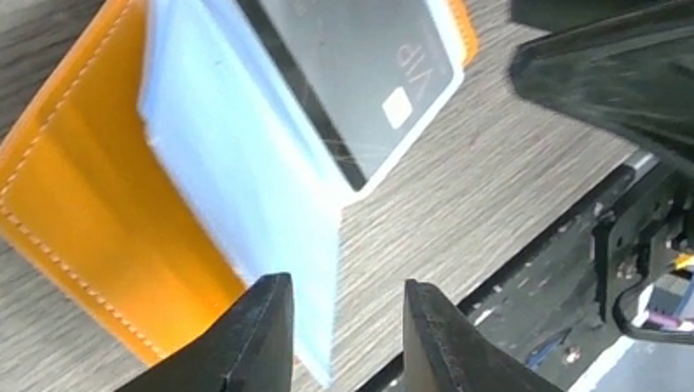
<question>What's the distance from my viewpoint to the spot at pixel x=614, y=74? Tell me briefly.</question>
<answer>Somewhere near 6.5 in.</answer>
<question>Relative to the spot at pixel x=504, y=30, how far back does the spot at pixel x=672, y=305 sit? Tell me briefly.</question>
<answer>Just about 7.9 in.</answer>
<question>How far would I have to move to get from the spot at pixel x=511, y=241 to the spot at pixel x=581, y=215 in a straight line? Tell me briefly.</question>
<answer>Best guess: 2.4 in.</answer>
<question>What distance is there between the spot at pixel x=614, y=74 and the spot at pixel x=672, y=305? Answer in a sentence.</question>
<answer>I'd say 14.4 in.</answer>
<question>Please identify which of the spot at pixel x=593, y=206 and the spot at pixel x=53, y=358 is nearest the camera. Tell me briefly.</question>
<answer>Looks like the spot at pixel x=53, y=358.</answer>
